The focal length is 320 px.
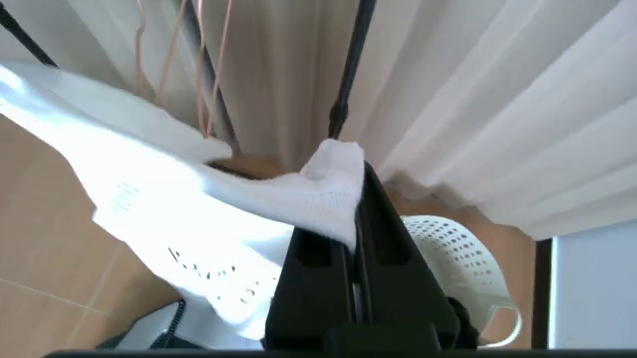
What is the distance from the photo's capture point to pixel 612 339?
3.267ft

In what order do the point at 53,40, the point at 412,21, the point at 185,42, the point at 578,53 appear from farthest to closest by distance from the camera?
the point at 53,40 > the point at 185,42 > the point at 412,21 > the point at 578,53

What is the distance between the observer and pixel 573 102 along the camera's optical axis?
68.2 centimetres

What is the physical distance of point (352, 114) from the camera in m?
1.064

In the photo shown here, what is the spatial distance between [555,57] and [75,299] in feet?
5.244

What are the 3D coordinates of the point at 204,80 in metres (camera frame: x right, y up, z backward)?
(-0.346, 0.305, -0.978)

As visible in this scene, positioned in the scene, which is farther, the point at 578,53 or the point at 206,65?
the point at 206,65

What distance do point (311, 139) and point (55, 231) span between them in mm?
1071

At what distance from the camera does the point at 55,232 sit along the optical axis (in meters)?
1.260

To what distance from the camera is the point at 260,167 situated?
1443 millimetres

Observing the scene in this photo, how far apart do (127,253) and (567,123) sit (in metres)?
1.477

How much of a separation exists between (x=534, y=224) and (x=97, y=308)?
1.738 meters

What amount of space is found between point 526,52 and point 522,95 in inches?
3.85

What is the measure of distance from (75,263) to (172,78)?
0.805 m

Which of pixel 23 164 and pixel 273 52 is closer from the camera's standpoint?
pixel 273 52

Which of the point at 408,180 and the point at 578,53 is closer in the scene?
the point at 578,53

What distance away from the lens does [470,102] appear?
0.808 meters

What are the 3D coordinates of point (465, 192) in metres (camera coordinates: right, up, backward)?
(0.572, -0.046, -1.269)

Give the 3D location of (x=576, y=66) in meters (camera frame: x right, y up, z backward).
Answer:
(0.470, 0.210, -0.590)

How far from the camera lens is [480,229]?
1.434 m

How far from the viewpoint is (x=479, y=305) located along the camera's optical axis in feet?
3.546

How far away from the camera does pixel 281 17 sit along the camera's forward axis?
2.263 feet

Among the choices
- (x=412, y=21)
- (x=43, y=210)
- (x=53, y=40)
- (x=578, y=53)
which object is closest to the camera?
(x=578, y=53)
